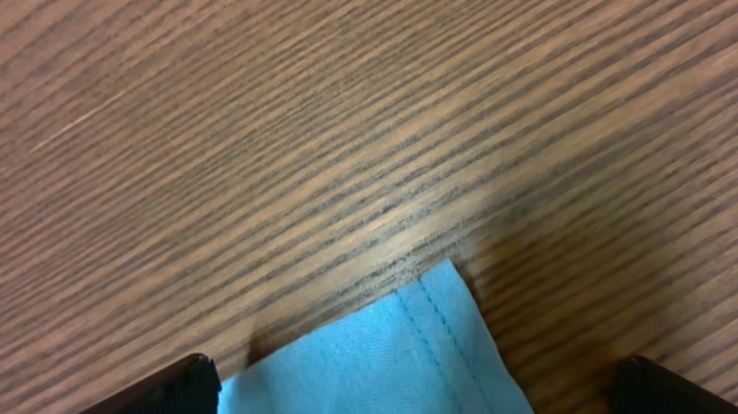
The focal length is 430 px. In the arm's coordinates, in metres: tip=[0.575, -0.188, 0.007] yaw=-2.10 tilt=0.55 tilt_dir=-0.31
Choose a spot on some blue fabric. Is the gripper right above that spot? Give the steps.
Blue fabric: at (389, 387)
Going straight down, the gripper lands at: (418, 368)
Offset right in the picture ≈ -0.007 m
Offset up in the picture ≈ -0.005 m
Picture right, in the arm's axes = (cos(yaw), sin(yaw)) = (cos(-2.10), sin(-2.10)) = (-0.505, -0.863)
Picture up, in the arm's axes = (-sin(yaw), cos(yaw)) = (0.863, -0.505)
Move = offset right × picture right + offset up × picture up = -0.007 × (-0.505, -0.863) + (-0.005) × (0.863, -0.505) = (-0.001, 0.009) m
Goal = tip + move = (0.575, -0.188) + (-0.001, 0.009) = (0.574, -0.179) m
Distance to move = √((-0.001)² + 0.009²) = 0.009 m
Lined up (within 0.02 m)? 0.009 < 0.02, so yes
